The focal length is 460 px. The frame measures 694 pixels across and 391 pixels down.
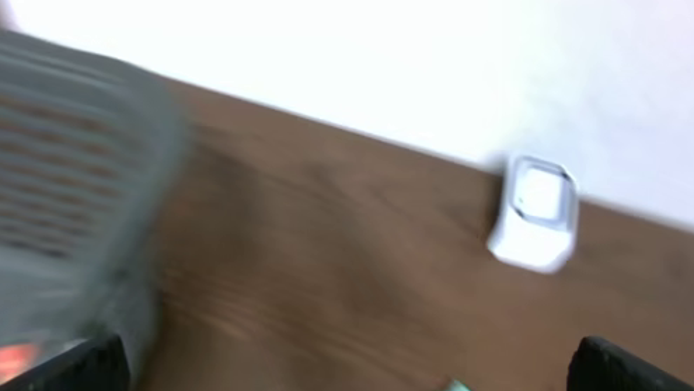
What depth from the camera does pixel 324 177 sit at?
62.8 cm

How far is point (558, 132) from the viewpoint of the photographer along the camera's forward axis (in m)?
0.628

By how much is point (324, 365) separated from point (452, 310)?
0.548 ft

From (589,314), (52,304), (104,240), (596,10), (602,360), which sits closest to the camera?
(602,360)

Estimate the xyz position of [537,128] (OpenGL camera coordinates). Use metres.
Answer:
(0.263, 0.093, -0.629)

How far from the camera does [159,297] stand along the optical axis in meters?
0.481

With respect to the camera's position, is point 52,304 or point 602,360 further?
point 52,304

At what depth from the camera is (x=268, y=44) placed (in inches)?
24.36

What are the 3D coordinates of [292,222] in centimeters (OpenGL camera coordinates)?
(-6.9, -3.4, -57.4)

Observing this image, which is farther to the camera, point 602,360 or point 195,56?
point 195,56

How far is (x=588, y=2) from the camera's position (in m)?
0.498

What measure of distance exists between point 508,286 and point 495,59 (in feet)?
0.937

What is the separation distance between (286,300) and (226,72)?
1.164ft

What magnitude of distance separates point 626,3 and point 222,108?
1.724 ft

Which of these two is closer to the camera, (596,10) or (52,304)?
(52,304)

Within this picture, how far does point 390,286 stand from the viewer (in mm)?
543

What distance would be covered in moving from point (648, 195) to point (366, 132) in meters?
0.432

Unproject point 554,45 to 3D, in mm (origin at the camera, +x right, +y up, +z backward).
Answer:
(246, 178, -540)

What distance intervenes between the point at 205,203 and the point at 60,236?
175 mm

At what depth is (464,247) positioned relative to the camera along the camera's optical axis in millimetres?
600

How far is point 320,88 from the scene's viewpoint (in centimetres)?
65.4

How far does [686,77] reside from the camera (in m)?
0.537

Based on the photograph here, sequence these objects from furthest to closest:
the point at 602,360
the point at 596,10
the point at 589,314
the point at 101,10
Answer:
the point at 101,10 > the point at 589,314 > the point at 596,10 > the point at 602,360
